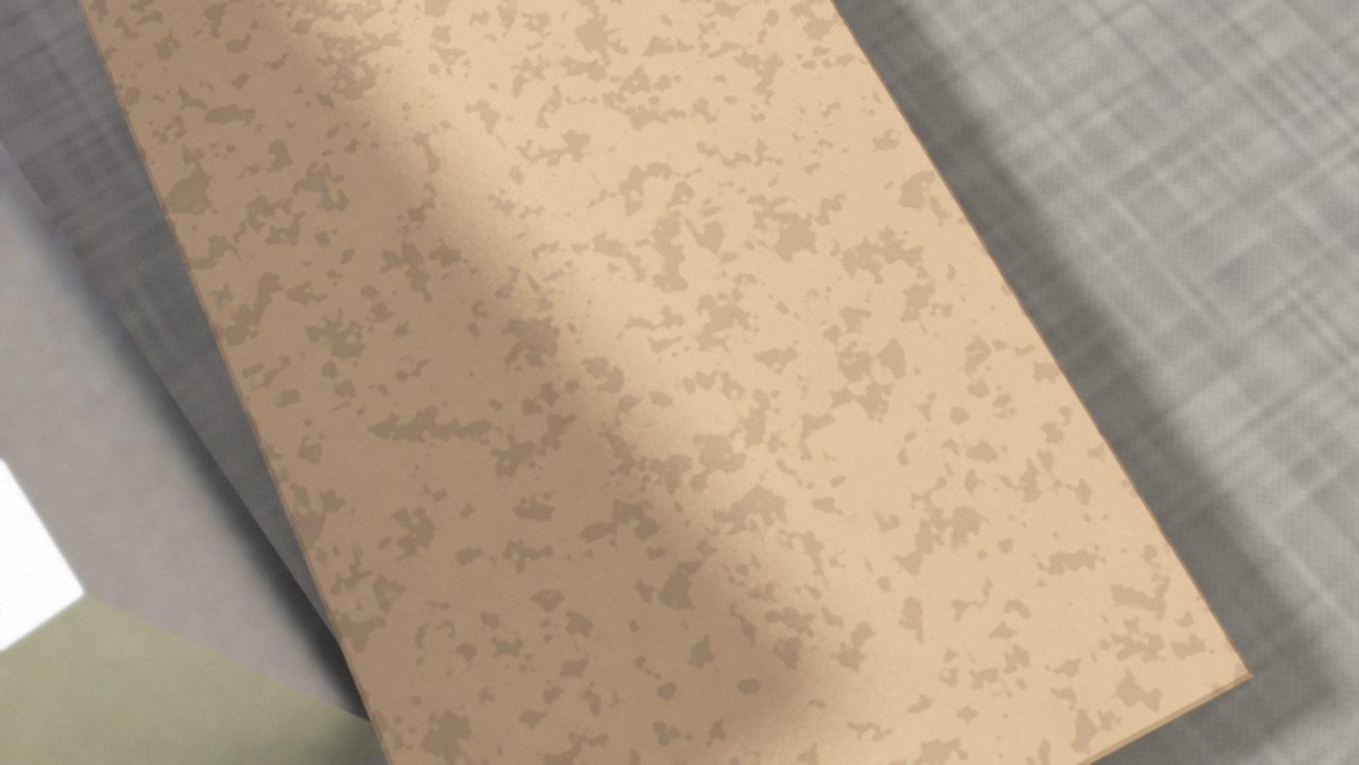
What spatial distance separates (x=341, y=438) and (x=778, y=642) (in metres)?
0.067

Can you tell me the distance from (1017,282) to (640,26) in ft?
0.261

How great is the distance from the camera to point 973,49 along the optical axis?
10.12 inches

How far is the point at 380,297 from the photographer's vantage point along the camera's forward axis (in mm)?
202

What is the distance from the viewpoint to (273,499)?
0.230 meters

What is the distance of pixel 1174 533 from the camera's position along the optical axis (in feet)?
0.743

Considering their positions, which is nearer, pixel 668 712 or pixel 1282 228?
pixel 668 712

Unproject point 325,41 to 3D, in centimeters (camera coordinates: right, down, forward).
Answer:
(-5.5, -5.3, 21.7)

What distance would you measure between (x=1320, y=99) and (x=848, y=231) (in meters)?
0.108

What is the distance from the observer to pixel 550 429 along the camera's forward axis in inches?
7.69

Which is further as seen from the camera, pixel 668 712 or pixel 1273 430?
pixel 1273 430

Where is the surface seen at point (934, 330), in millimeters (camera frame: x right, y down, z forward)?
(37, -8, 200)

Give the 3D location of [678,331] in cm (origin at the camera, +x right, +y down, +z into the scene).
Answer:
(0.0, -0.7, 20.0)

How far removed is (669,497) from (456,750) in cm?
4.4

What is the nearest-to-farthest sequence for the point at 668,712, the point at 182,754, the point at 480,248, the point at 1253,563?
the point at 182,754 → the point at 668,712 → the point at 480,248 → the point at 1253,563

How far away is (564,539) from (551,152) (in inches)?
2.36

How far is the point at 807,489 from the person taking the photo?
192 millimetres

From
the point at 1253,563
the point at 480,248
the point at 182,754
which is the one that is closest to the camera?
the point at 182,754

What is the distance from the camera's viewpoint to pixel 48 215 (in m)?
0.244

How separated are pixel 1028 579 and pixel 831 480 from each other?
0.030m

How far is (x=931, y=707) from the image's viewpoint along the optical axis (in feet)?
0.598

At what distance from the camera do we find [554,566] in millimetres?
189
